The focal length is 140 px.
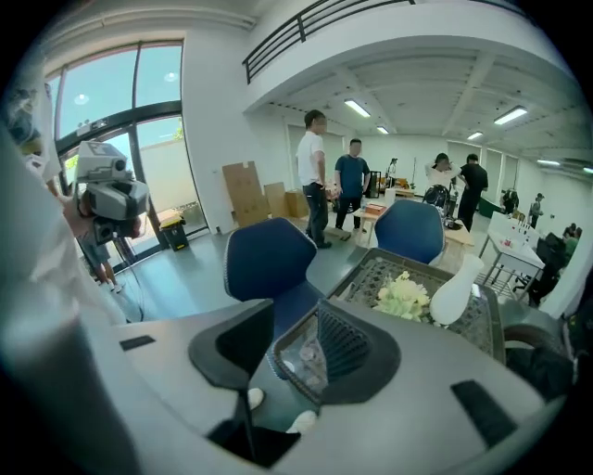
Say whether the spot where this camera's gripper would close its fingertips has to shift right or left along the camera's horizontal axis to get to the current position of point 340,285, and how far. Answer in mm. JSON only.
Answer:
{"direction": "right", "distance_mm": 164}

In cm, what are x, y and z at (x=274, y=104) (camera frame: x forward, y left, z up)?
(263.0, 51.6, 312.4)

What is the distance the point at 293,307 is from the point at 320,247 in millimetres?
1338

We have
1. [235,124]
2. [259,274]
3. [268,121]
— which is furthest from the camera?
[268,121]

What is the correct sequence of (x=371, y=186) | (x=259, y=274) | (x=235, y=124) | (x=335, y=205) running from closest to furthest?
(x=259, y=274) < (x=235, y=124) < (x=335, y=205) < (x=371, y=186)

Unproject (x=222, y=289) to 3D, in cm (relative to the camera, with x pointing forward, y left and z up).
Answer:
(142.2, 83.1, -63.0)

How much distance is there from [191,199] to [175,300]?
81.12 inches

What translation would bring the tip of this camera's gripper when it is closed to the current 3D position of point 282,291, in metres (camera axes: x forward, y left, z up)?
(0.615, 0.069, -0.257)

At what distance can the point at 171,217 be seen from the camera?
80.50 inches

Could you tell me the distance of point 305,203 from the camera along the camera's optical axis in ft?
12.344

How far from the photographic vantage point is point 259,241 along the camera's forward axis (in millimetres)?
627

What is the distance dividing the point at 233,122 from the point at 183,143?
3.468ft

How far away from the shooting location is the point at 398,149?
436.2 cm

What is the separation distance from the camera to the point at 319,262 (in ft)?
5.543

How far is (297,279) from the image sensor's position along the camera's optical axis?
76.5 centimetres

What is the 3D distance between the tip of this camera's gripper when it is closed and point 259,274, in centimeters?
54.2

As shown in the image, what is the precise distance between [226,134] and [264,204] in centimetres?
168.8

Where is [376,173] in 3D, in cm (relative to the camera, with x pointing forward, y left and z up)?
(452.4, -297.3, 226.7)

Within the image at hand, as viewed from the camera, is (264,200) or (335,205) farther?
(335,205)

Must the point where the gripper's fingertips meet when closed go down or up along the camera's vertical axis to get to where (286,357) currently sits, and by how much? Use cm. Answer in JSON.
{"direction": "down", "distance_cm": 25.2}

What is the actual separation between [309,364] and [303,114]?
4.854 m

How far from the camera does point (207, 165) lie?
2256mm

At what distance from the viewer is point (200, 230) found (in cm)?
272.2

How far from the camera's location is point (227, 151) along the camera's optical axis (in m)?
2.422

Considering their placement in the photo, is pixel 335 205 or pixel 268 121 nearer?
pixel 268 121

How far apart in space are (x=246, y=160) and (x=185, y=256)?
229.7 centimetres

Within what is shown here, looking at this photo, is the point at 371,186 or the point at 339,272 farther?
the point at 371,186
